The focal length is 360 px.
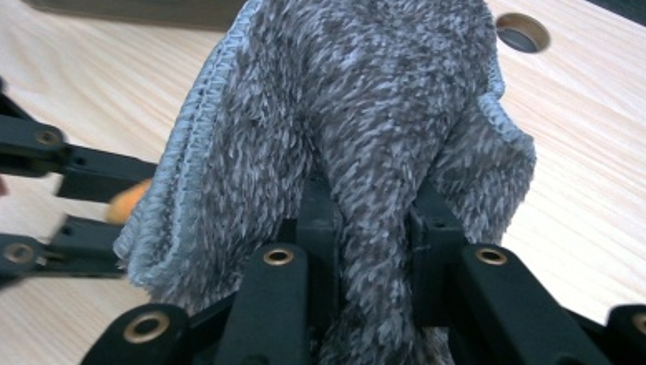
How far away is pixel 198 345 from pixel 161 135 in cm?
20.5

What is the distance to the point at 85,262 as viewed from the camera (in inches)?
4.59

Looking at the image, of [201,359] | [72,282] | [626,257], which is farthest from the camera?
[626,257]

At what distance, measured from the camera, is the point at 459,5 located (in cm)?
9.2

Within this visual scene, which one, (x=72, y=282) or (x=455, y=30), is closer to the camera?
(x=455, y=30)

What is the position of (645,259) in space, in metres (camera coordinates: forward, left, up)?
(0.222, -0.204, -0.049)

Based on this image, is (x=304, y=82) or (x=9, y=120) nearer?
(x=304, y=82)

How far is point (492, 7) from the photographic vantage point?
31.9 cm

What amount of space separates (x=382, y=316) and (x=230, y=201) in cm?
4.4

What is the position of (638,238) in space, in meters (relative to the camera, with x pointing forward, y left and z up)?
(0.228, -0.206, -0.036)

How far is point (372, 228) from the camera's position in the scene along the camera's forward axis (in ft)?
0.254

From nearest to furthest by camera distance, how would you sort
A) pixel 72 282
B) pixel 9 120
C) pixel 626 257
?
pixel 9 120 → pixel 72 282 → pixel 626 257

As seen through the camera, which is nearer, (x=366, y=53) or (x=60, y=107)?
(x=366, y=53)

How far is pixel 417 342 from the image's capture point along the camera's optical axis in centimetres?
7.7

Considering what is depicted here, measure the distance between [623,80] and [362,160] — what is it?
0.328 m

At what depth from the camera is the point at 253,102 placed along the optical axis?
0.090 metres

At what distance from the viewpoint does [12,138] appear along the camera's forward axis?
112mm

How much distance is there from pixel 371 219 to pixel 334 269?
13 mm

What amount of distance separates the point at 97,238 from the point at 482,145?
0.117 metres

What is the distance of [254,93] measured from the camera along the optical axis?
0.090 meters

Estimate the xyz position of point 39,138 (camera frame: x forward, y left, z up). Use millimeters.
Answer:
(116, 90, 14)

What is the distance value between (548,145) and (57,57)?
1.188 ft

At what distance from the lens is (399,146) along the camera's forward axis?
0.264 ft
